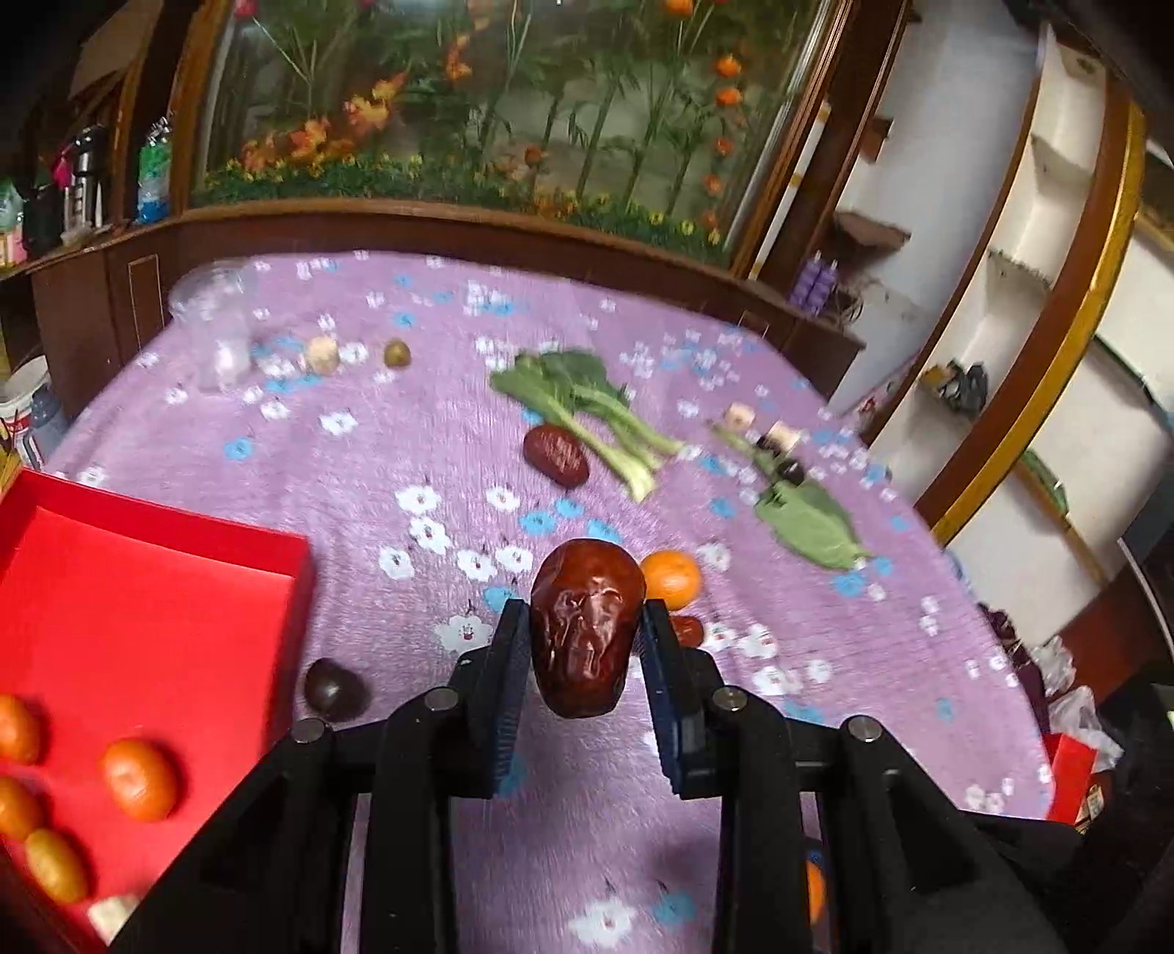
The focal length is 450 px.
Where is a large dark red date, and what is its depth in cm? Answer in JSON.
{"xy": [585, 624], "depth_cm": 10.7}
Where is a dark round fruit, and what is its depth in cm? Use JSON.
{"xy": [336, 688], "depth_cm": 14.9}
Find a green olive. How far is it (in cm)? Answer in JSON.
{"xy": [397, 354], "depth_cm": 34.5}
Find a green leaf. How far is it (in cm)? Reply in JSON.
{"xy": [808, 522], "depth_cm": 35.1}
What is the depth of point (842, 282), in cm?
141.8
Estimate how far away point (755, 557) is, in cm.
31.5
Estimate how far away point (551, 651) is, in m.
0.106
